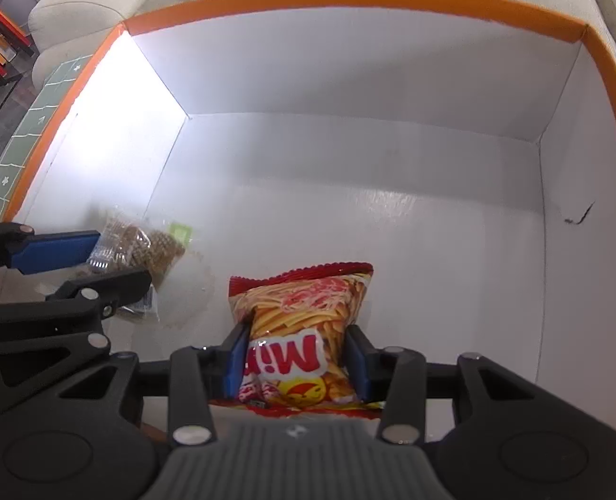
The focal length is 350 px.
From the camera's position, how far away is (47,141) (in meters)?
0.16

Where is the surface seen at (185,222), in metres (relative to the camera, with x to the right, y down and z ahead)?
(-0.089, -0.020, 0.248)

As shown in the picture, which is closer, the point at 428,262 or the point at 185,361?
the point at 185,361

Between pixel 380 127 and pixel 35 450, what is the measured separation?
0.25 meters

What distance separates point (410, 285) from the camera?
202mm

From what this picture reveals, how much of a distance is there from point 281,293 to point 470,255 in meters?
0.12

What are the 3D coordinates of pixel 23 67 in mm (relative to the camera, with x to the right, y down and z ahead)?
(-1781, -1160, 1470)

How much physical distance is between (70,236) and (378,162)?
0.19 metres

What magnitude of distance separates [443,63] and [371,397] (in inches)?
7.18

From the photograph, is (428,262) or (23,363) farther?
(428,262)

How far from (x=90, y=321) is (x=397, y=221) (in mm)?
177

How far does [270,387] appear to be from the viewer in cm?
11.7

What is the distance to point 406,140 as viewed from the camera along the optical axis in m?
0.23

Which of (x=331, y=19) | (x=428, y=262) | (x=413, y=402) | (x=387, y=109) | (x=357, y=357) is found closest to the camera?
(x=413, y=402)

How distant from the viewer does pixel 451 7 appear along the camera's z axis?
14.0cm

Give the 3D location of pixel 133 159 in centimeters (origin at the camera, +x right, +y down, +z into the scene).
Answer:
(-12.9, -6.7, 23.5)

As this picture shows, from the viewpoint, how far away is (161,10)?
0.17 m

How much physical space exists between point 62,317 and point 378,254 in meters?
0.17

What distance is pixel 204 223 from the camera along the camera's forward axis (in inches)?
9.60

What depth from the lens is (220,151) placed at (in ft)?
0.86

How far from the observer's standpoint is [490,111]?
20.0 centimetres

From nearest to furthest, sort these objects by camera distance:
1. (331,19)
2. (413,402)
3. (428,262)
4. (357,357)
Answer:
(413,402), (357,357), (331,19), (428,262)
